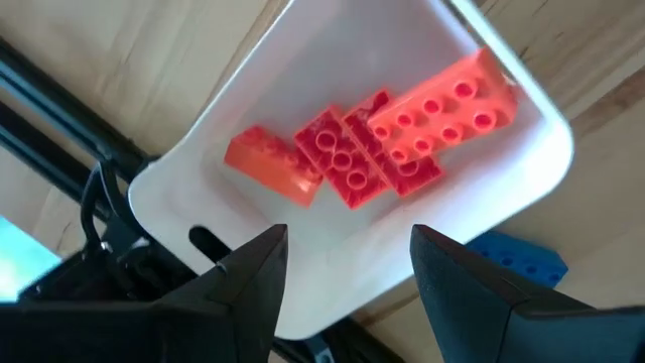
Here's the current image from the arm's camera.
Starting from the orange block at (260, 155), which way in the image do you go to reach the white tray at (341, 48): up or down?
Answer: up
In terms of the image's left and right, which way does the blue block at (531, 260) go to reach the orange block at (260, 155)?
Answer: left
Should the white tray at (341, 48) go down or up in the frame in order to reach the blue block at (531, 260)?
Answer: down
Is the white tray at (341, 48) found to the left or right of the blue block at (531, 260) in this wrist-cam image?
Answer: left
Would the robot find the orange block at (260, 155) too wide for its fingers, which open to 2 in? Answer yes or no.
Answer: no
